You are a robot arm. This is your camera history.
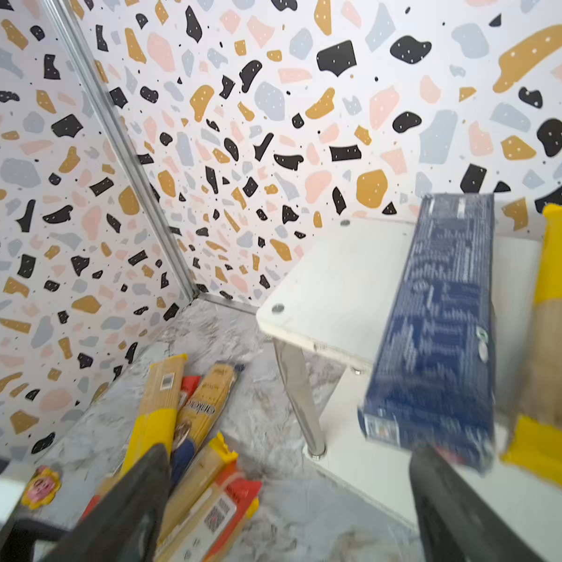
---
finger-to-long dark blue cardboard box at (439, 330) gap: 6 inches
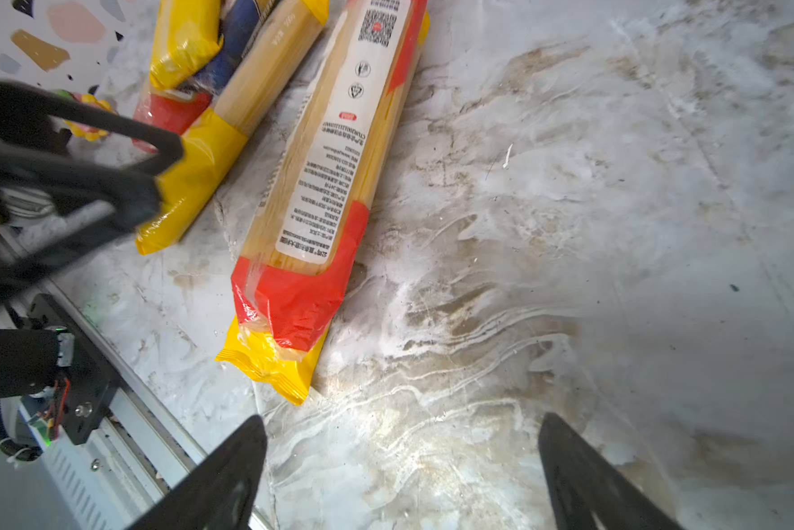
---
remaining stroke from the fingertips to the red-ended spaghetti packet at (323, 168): 6 inches
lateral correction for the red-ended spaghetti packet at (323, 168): left
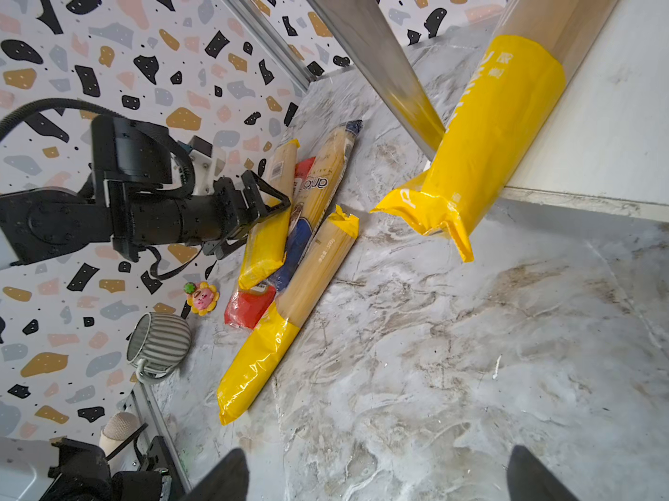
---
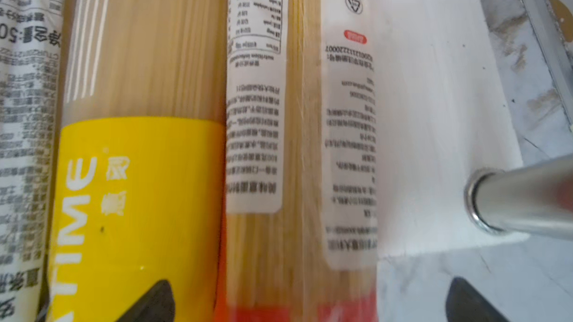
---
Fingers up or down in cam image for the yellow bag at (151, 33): up
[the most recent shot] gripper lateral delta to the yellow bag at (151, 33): 3 inches to the left
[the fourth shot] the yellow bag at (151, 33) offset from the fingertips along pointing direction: 3 inches
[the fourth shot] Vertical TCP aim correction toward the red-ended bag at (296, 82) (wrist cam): up
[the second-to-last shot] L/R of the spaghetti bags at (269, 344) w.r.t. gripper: left
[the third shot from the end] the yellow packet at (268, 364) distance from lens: 9 inches
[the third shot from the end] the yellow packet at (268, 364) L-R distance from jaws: 4 inches to the left
